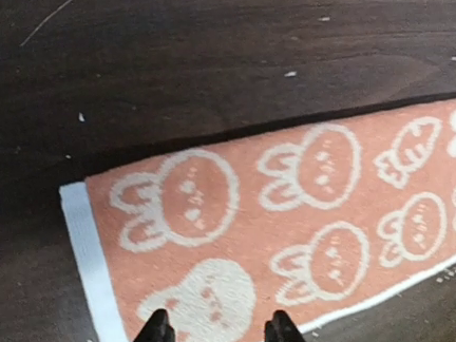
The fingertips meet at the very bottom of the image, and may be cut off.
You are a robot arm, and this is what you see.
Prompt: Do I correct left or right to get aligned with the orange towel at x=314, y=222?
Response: right

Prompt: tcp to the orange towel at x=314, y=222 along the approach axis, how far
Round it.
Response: 4 inches

